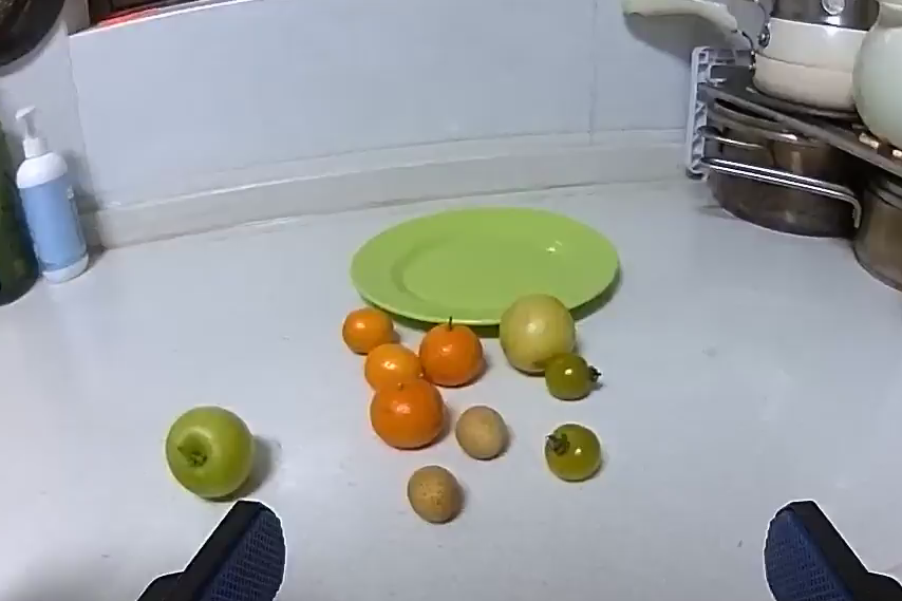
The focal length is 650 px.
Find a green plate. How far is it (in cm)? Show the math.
Location: (448, 266)
Opposite edges: (352, 266), (618, 266)
Span in the image = 618 - 352 = 266 px
True span: about 22.1 cm
Distance from the camera = focal length * true span / span in the image = 650 * 22.1 / 266 = 54.0 cm
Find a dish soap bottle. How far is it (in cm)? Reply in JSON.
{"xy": [42, 175], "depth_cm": 50.3}
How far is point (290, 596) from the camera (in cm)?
26.8
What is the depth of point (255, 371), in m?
0.427
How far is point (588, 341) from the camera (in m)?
0.461
